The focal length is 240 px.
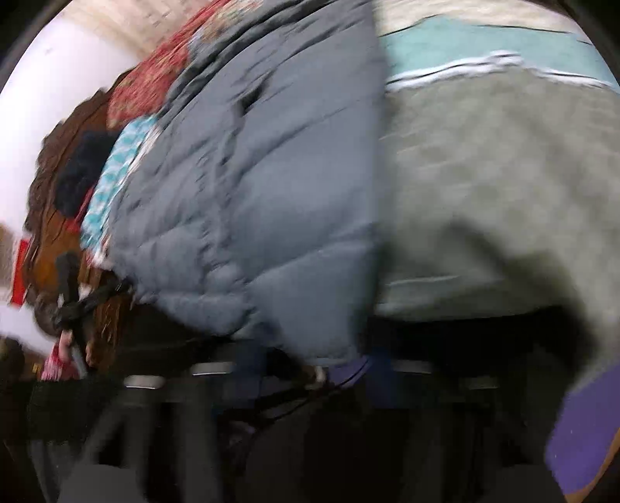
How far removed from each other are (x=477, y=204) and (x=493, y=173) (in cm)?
1.3

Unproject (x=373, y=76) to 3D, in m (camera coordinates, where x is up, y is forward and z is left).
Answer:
(0.087, 0.083, -0.029)

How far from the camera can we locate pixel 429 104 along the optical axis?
7.6 centimetres

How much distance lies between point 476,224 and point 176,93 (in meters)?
0.48

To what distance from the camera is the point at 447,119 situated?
70 mm

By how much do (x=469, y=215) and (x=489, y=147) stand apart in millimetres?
29

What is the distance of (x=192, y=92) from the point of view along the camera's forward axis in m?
0.28

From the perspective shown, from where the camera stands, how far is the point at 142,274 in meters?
0.19

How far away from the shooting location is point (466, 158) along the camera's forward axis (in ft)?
0.20

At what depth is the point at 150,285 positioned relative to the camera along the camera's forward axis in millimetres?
186

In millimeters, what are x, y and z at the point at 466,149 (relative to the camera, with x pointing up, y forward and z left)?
(39, 63, -53)

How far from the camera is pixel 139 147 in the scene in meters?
0.78

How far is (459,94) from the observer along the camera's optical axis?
0.07 m

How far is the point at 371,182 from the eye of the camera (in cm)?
7.3

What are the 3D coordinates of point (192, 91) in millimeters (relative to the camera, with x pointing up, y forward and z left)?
(276, 276, 190)
